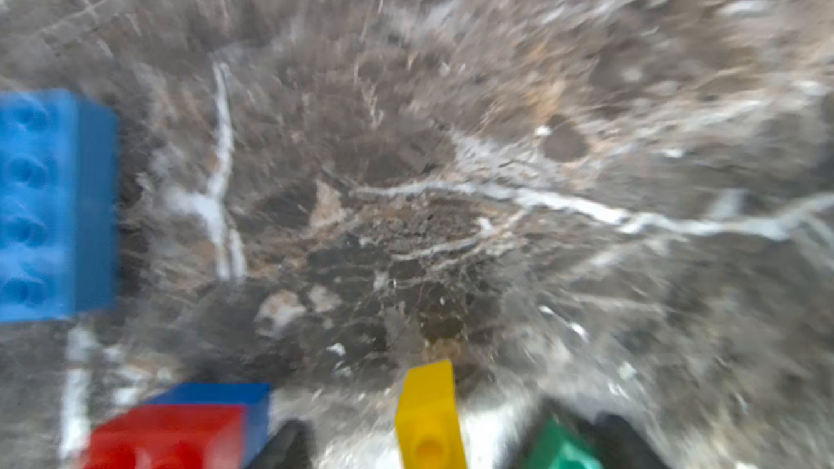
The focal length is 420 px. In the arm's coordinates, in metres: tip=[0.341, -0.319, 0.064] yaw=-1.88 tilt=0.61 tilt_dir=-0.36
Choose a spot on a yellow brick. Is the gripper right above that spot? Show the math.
Yellow brick: at (434, 457)
Where the gripper would land: (446, 419)
Error right in the image ~ -0.003 m
Error up in the image ~ -0.007 m
Image right, in the arm's axes = (cos(yaw), sin(yaw)) = (cos(-1.88), sin(-1.88)) = (-0.304, -0.953)
Image up, in the arm's axes = (-sin(yaw), cos(yaw)) = (0.953, -0.304)
Move = error right * image right + error up * image up = -0.003 * (-0.304, -0.953) + (-0.007) * (0.953, -0.304) = (-0.006, 0.005) m
Goal = tip + move = (0.341, -0.319) + (-0.006, 0.005) = (0.335, -0.314) m
Distance to move = sqrt((-0.006)**2 + 0.005**2) = 0.008 m
Lined up (within 0.02 m)? 0.008 < 0.02, so yes
